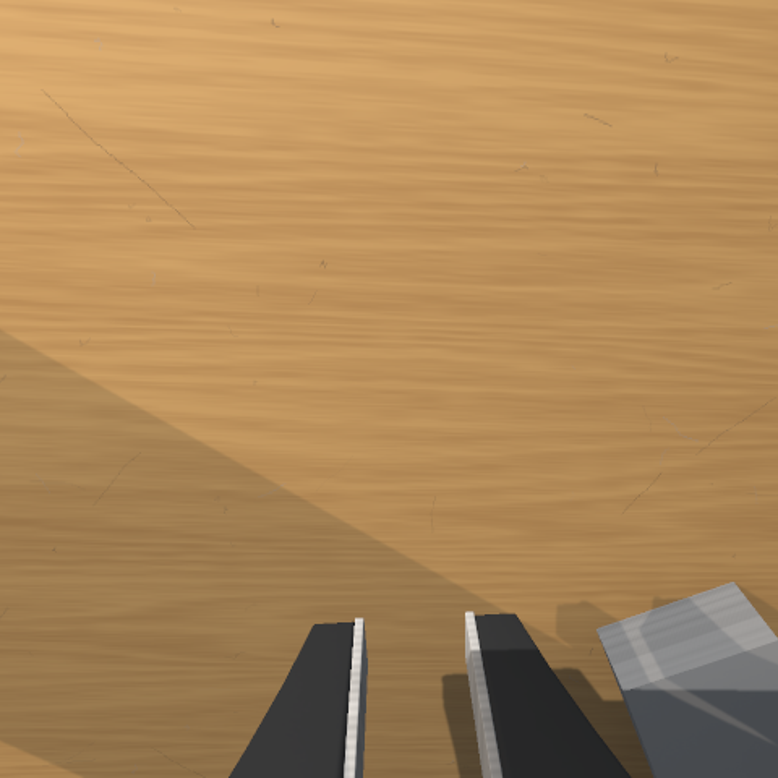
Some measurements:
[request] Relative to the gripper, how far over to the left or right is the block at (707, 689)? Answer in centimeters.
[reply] 7.0 centimeters to the right
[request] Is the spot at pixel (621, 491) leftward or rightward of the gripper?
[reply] Right
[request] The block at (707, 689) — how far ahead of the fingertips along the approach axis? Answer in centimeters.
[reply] 2.9 centimeters
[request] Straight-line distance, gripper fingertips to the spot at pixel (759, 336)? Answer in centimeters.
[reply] 9.4 centimeters
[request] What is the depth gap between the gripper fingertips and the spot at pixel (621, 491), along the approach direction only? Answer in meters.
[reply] 0.047 meters
